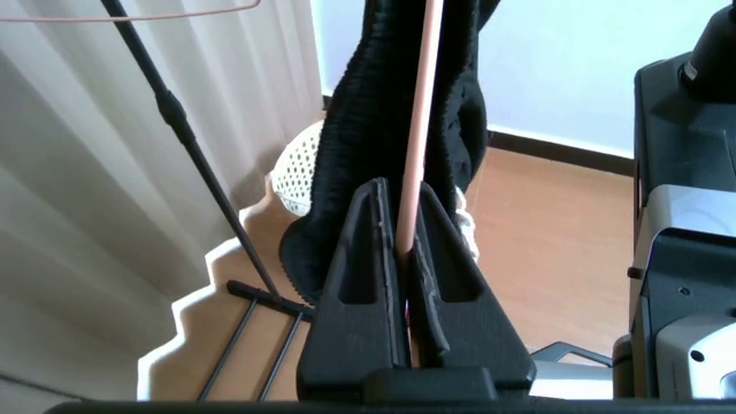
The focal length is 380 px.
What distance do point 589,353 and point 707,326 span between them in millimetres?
714

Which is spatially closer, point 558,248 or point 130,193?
point 130,193

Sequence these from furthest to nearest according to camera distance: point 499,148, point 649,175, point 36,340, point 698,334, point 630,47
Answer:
point 499,148
point 630,47
point 36,340
point 649,175
point 698,334

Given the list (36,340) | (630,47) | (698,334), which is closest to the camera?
(698,334)

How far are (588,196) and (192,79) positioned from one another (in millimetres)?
1456

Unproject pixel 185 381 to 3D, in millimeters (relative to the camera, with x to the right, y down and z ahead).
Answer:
(-563, 554, 1171)

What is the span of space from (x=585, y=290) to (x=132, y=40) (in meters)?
1.38

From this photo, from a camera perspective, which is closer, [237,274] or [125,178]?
[125,178]

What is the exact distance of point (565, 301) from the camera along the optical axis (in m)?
1.22

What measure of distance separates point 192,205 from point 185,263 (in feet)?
0.66

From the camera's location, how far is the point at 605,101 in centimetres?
133.0

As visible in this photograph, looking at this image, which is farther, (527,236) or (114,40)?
(527,236)

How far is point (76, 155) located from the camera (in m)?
0.79

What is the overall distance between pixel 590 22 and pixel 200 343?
5.322 feet

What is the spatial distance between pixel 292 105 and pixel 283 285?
76.2cm

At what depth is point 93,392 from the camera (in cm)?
96.8

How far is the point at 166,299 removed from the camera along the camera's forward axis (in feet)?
3.88

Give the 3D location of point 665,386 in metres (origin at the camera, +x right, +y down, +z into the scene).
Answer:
(0.216, 0.131, 0.267)

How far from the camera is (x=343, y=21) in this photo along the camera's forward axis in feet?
4.80

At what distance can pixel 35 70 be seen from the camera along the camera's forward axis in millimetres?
668

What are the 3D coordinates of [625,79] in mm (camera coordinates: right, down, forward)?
(875, -422, 1253)

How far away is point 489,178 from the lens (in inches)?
61.81

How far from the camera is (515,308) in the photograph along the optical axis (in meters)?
1.22
